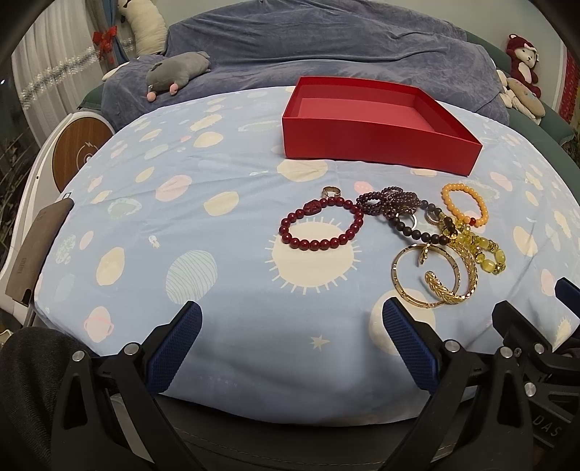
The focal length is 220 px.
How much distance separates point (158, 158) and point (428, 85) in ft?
3.618

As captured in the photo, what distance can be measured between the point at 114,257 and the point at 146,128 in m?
0.388

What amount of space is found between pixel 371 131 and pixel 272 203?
4.95 inches

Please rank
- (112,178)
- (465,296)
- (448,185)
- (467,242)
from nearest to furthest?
(465,296) → (467,242) → (448,185) → (112,178)

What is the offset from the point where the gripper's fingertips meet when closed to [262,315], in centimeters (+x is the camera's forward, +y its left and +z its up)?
(0.8, 1.8, -1.8)

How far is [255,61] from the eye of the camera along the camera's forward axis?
0.997 metres

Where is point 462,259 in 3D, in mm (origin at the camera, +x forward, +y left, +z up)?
(148, -147, -20)

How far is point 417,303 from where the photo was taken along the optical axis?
13.3 cm

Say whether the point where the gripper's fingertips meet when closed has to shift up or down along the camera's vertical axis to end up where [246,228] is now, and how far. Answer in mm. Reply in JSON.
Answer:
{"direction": "up", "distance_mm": 41}

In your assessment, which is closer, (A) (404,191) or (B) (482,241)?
(B) (482,241)

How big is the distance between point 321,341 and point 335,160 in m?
0.188

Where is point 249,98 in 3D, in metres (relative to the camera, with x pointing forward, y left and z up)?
(0.418, 0.090, 0.302)

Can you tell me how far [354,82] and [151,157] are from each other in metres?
0.388

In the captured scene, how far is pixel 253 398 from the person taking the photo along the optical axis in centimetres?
10.5

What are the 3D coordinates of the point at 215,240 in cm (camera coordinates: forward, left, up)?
(18.0, 6.3, -0.4)

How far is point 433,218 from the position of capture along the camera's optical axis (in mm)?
179

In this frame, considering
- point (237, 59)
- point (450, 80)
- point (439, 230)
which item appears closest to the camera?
point (439, 230)

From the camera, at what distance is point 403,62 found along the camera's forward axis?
0.862 meters

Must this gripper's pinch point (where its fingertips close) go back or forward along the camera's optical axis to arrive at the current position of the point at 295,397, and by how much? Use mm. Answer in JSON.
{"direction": "back", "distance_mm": 26}

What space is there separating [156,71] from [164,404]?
1246mm

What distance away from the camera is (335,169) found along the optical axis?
8.89 inches

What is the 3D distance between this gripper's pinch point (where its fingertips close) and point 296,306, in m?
0.017

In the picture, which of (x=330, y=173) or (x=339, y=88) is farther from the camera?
(x=339, y=88)

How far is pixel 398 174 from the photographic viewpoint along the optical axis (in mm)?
217

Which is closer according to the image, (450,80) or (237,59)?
(450,80)

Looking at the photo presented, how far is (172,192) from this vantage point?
228 mm

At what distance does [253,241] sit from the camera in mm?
177
